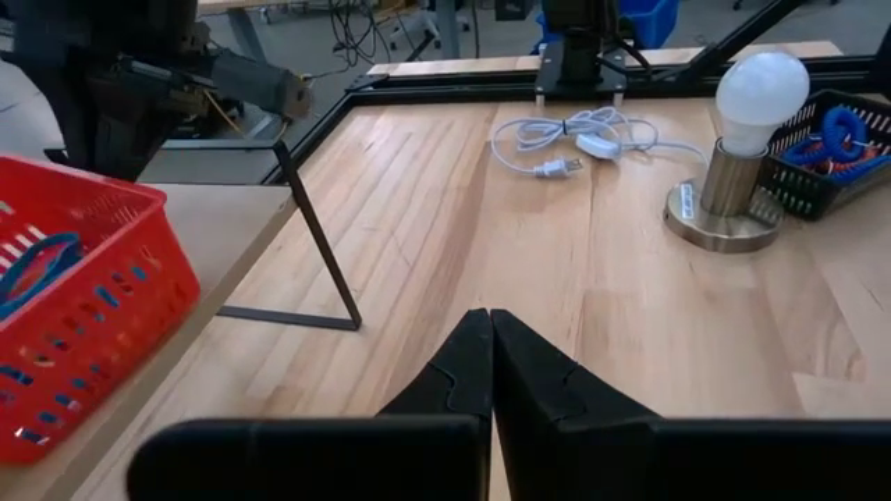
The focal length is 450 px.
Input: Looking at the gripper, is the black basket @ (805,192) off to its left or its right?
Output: right
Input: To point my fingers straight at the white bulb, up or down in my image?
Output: up
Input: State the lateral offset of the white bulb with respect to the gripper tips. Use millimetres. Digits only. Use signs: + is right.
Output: 223
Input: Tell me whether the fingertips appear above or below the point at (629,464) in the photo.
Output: Above.
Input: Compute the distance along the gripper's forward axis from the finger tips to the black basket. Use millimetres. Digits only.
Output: 296
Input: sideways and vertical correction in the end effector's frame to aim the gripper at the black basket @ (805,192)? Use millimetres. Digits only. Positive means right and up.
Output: [305, -28]
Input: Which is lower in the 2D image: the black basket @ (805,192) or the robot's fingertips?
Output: The robot's fingertips.
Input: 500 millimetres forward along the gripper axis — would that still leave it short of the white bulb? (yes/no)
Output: No.
